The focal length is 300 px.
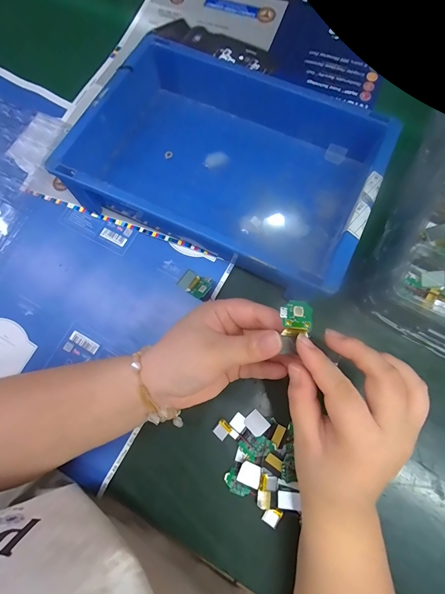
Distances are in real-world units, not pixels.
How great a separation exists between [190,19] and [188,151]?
10.62 inches

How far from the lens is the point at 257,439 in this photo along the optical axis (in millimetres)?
284

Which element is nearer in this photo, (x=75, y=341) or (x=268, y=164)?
(x=75, y=341)

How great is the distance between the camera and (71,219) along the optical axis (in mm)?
357

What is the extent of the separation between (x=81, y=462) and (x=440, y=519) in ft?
1.10

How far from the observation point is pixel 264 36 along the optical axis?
446mm

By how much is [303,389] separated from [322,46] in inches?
19.26

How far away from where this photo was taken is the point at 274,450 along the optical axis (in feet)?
0.94

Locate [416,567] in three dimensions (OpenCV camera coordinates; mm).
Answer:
(175, 243, 272)

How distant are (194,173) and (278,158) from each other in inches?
4.13

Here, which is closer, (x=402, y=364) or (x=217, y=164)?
(x=402, y=364)

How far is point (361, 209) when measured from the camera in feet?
0.92

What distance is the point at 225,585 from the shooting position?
0.870ft

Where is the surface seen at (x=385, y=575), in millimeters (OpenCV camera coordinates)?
(116, 199, 215)

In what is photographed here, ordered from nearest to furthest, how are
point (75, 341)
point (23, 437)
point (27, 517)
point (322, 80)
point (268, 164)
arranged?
point (27, 517)
point (23, 437)
point (75, 341)
point (268, 164)
point (322, 80)

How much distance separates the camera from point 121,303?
0.34 metres

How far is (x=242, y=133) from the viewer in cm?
37.3

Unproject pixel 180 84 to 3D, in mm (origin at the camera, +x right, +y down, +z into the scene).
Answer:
(-53, -266, 379)

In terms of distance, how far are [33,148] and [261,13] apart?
0.39 m

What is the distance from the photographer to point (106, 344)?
325 mm

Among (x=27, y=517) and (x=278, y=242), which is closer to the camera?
(x=27, y=517)

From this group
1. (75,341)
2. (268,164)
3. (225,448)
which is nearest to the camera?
(225,448)

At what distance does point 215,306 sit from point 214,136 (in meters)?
0.23
